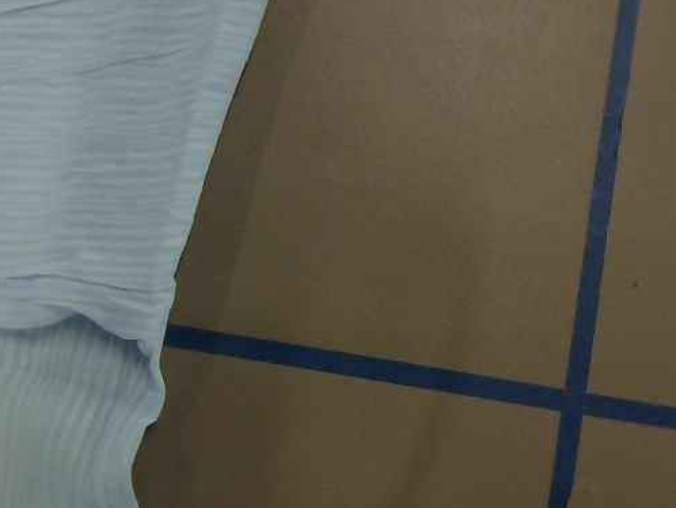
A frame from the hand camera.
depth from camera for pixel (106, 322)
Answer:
25.2 centimetres
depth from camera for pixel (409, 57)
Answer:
28.6 centimetres
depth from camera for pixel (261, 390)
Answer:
27.0 centimetres
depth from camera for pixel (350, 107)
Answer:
28.3 centimetres
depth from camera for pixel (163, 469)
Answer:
26.5 centimetres
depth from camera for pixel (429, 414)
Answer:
27.3 centimetres
